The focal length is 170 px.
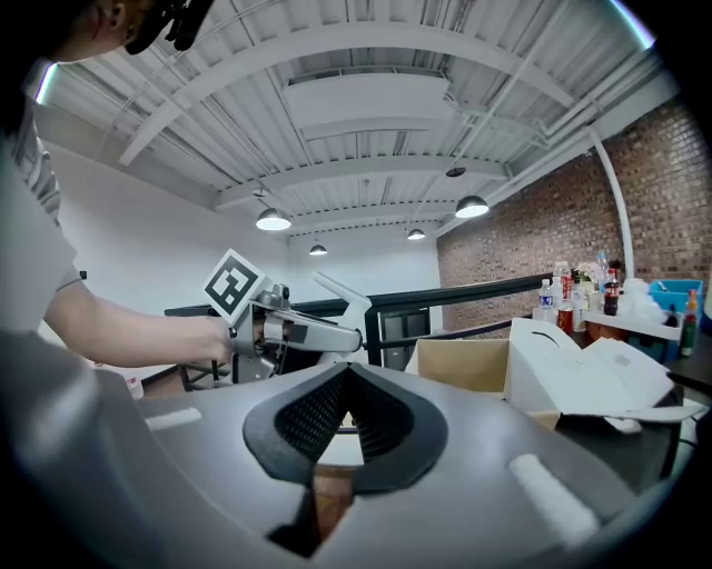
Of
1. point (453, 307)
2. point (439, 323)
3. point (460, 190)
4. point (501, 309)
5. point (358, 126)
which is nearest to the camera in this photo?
point (358, 126)

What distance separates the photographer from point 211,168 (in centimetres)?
184.0

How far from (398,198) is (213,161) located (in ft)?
12.841

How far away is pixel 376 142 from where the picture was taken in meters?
2.029

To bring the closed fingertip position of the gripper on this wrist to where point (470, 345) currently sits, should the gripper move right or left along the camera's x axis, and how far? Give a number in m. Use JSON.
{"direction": "right", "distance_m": 0.279}

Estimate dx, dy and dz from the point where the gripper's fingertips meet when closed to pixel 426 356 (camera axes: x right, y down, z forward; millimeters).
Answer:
(188, 134, 264)

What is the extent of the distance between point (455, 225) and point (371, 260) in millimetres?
2876

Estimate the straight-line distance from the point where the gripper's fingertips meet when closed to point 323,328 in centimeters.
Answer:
6.7

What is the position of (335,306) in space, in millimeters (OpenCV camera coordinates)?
(-78, 119, 748)

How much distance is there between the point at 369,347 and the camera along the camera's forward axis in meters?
0.752

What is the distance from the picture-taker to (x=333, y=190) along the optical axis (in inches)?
131.43

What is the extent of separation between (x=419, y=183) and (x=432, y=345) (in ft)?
12.634

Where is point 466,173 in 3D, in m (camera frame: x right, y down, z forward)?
(1.994, -1.859, 2.316)

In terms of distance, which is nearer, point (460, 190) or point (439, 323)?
point (460, 190)

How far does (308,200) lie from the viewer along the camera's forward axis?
11.940ft

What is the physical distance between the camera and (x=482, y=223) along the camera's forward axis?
337.0 cm

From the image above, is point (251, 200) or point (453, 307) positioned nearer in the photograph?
point (251, 200)

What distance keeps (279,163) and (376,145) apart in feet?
5.015

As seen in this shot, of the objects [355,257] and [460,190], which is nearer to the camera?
[460,190]

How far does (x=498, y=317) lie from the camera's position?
303.3cm

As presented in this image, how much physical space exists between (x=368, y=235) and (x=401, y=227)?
114.1 centimetres

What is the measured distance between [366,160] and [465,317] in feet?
15.923

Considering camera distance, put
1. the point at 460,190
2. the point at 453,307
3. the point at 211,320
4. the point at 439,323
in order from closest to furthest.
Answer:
1. the point at 211,320
2. the point at 460,190
3. the point at 453,307
4. the point at 439,323

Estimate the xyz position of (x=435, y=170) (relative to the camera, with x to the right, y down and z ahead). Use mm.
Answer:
(1344, -1777, 2281)

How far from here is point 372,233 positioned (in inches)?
215.78

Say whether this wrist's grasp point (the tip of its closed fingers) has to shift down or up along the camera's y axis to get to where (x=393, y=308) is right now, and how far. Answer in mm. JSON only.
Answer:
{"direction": "down", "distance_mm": 76}

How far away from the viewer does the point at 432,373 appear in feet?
1.182
